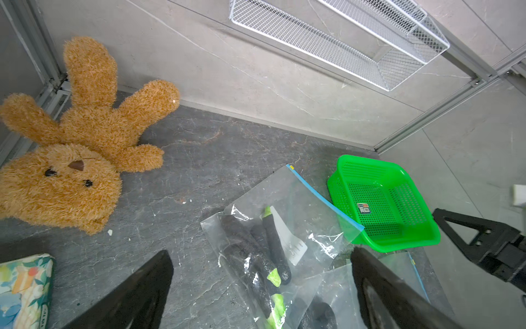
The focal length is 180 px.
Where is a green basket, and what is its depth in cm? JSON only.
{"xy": [373, 191], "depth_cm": 70.6}
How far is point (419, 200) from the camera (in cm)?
64.5
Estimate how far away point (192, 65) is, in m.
0.485
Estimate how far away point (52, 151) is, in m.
0.265
